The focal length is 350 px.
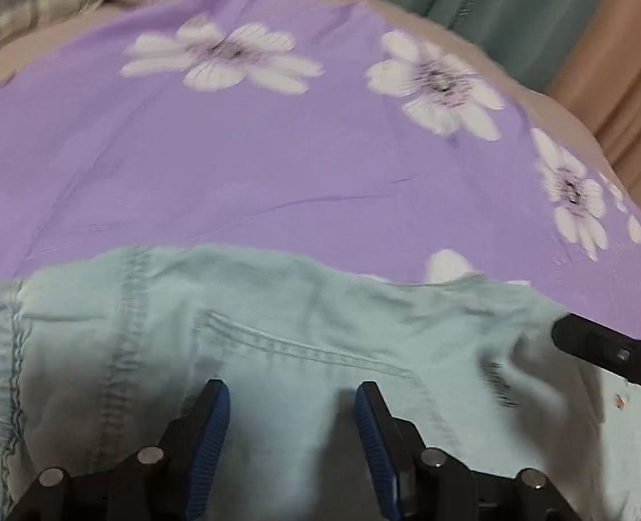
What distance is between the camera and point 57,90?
0.697 feet

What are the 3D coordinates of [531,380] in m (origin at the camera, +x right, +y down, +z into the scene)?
(0.123, 0.065, 0.164)

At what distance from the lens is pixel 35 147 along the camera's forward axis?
0.165m

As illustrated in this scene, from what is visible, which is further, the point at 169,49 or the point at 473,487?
the point at 169,49

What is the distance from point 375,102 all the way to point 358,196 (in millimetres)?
217

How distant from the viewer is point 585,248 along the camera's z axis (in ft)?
1.364

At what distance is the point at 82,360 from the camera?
0.277ft

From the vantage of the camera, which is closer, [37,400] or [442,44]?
[37,400]

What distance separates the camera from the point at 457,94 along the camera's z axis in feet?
1.501

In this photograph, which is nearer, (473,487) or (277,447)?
(473,487)

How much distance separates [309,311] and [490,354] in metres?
0.109

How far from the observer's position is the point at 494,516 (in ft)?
0.186

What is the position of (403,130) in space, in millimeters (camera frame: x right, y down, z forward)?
(94, -147, 364)

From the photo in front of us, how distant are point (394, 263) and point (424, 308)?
0.051 metres

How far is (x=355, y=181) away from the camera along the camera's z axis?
0.839 ft

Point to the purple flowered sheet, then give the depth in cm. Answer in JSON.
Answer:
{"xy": [239, 149], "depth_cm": 23.1}

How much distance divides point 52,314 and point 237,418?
0.235 feet

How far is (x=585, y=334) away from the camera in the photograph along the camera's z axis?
0.127 meters
